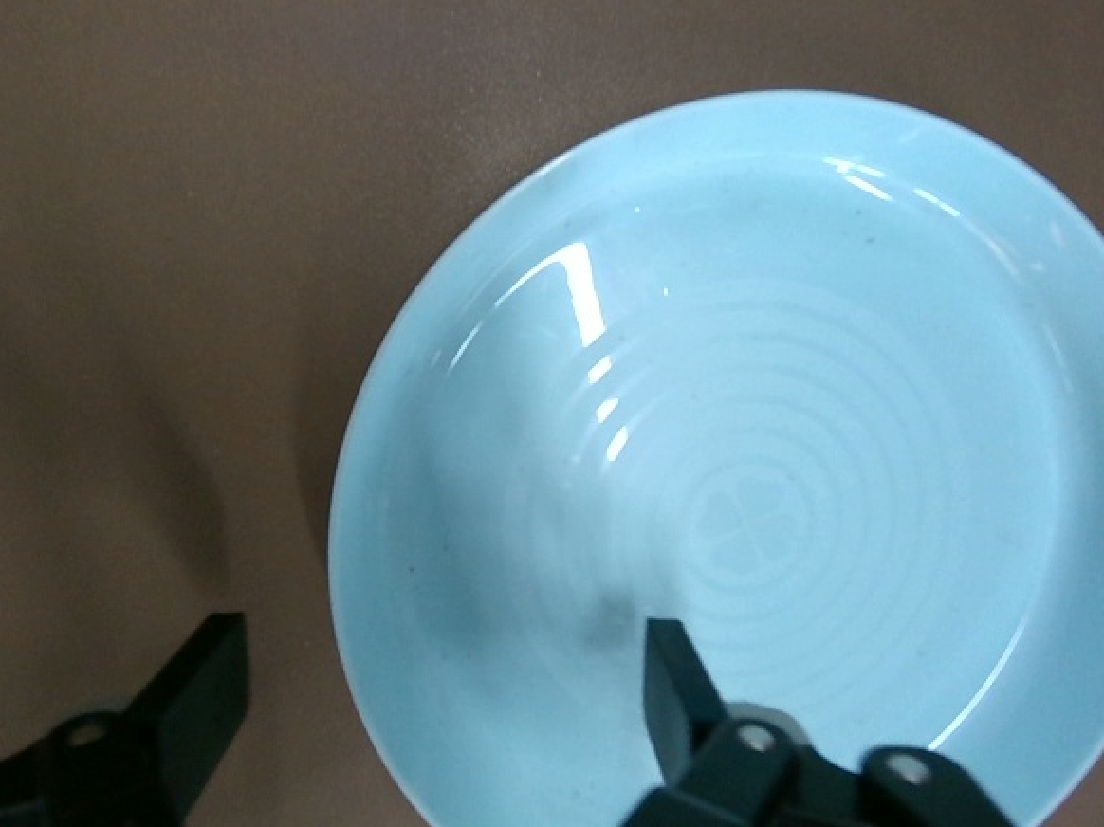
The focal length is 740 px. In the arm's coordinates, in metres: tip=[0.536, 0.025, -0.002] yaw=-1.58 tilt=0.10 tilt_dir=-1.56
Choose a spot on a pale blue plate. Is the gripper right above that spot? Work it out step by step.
Pale blue plate: at (752, 380)
Going straight down, the gripper lands at: (453, 641)
Error right in the image ~ 0.068 m
Error up in the image ~ 0.058 m
Image right, in the arm's axes = (cos(yaw), sin(yaw)) = (cos(-1.58), sin(-1.58)) = (-0.009, -1.000)
Image up, in the arm's axes = (-sin(yaw), cos(yaw)) = (1.000, -0.009)
Move = error right * image right + error up * image up = 0.068 * (-0.009, -1.000) + 0.058 * (1.000, -0.009) = (0.057, -0.069) m
New position = tip + move = (0.536, 0.025) + (0.057, -0.069) = (0.593, -0.044) m
Length of the move = sqrt(0.057**2 + (-0.069)**2) = 0.089 m
Lined up (within 0.02 m)? 0.089 >= 0.02, so no
